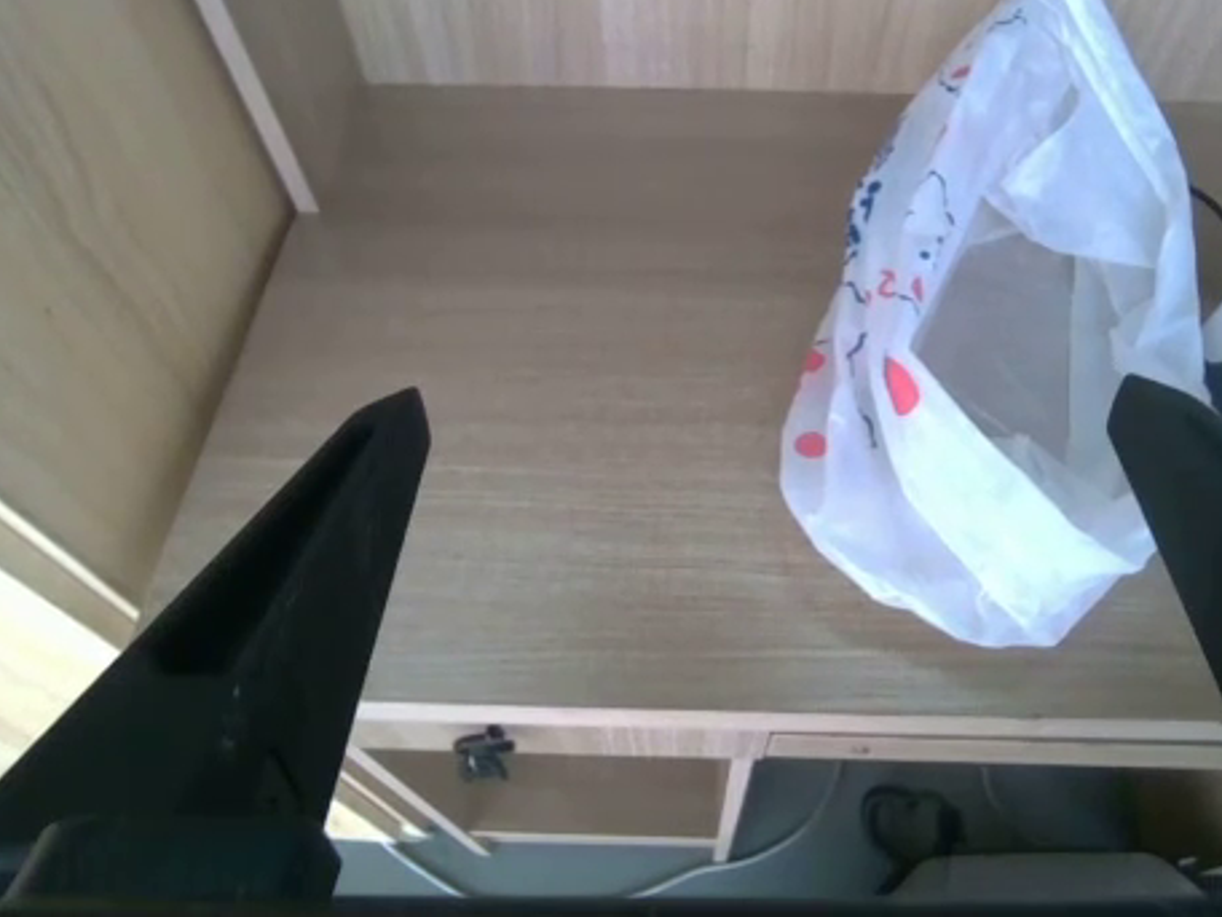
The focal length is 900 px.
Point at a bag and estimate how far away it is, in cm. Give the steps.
Location: (1003, 355)
Edges: (847, 254), (1203, 365)
Size in the image = √((1203 − 847)² + (365 − 254)²) = 373 px
Actual size ≈ 20.3 cm
Distance from the camera = focal length × actual size / size in the image = 900 × 20.3 / 373 = 49.0 cm
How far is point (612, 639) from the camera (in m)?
0.420
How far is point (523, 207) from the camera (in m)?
0.582
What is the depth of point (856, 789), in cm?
103.6
